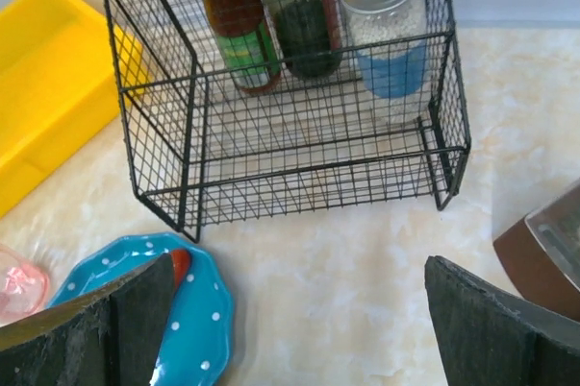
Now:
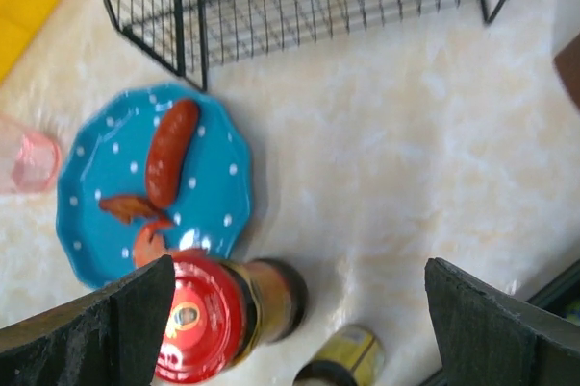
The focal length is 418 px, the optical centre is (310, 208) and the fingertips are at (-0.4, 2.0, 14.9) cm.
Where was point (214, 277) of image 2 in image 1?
out of view
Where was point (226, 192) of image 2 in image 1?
[207, 337]
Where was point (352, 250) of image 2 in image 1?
out of view
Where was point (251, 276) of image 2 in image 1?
out of view
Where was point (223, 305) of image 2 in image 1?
out of view
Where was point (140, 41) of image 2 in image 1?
[151, 203]
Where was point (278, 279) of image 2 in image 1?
out of view
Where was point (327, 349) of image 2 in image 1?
out of view
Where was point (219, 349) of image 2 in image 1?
out of view
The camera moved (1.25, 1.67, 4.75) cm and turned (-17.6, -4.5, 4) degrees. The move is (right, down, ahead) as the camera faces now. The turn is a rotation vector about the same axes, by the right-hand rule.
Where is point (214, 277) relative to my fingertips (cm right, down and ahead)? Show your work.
Match in image 1: out of view, so can't triangulate
Depth ≈ 21.0 cm
Right of the camera = (x - centre x) × depth / focal length = (214 - 310) × 21.0 / 418 = -4.8 cm
Down from the camera = (y - centre y) × depth / focal length = (277 - 208) × 21.0 / 418 = 3.5 cm
From the fingertips = (right, down, depth) - fingertips = (-4.8, 3.5, 21.0) - (-0.4, 2.0, 14.9) = (-4.4, 1.5, 6.1) cm
Between the fingers? no
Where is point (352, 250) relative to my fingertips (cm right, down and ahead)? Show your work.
Match in image 1: out of view, so can't triangulate
Depth ≈ 32.9 cm
Right of the camera = (x - centre x) × depth / focal length = (352 - 310) × 32.9 / 418 = 3.3 cm
Down from the camera = (y - centre y) × depth / focal length = (250 - 208) × 32.9 / 418 = 3.3 cm
From the fingertips = (right, down, depth) - fingertips = (3.3, 3.3, 32.9) - (-0.4, 2.0, 14.9) = (3.7, 1.3, 18.0) cm
Between the fingers? no
